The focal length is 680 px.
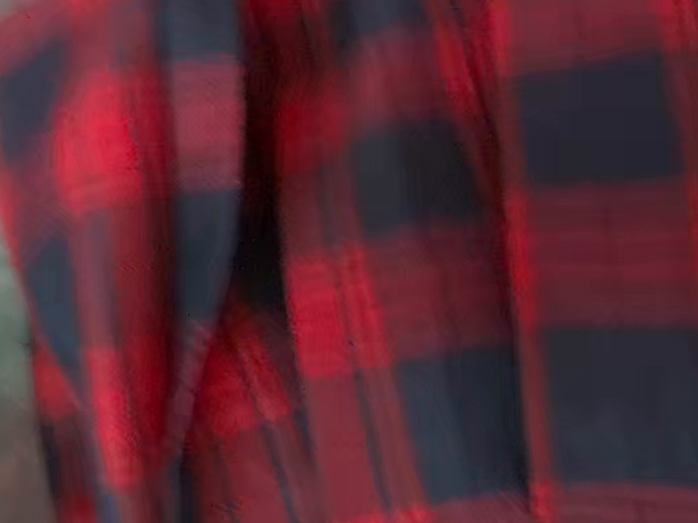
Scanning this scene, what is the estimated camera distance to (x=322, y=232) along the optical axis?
24.8 centimetres

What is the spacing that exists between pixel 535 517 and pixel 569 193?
0.301 ft

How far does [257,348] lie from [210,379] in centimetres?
2.1

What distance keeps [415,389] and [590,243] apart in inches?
2.62

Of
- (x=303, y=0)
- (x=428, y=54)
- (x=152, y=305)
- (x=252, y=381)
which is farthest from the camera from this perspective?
(x=303, y=0)

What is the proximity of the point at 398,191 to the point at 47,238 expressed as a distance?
0.411 feet

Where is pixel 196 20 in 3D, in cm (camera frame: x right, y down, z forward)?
(-5.2, -7.6, 22.4)

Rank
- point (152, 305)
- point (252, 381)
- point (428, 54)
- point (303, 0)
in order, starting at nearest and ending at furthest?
1. point (152, 305)
2. point (252, 381)
3. point (428, 54)
4. point (303, 0)

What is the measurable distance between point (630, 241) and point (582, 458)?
0.200ft

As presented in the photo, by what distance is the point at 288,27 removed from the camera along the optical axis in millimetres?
297

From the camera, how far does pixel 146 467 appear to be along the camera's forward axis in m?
0.213

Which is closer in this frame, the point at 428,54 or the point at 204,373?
the point at 204,373

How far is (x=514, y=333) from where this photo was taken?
0.745 feet

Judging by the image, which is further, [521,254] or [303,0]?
[303,0]

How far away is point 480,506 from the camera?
0.214 m

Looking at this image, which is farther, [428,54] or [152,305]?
[428,54]

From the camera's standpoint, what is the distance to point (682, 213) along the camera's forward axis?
0.218 metres

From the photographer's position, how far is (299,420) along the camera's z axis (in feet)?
0.770

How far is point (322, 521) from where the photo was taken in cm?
22.5

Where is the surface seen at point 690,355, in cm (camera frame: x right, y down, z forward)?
(9.2, 2.5, 21.0)

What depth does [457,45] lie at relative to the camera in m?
0.271

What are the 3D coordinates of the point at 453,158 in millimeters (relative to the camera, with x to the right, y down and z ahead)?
(34, -34, 252)

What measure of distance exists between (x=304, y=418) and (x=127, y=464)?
0.061 metres
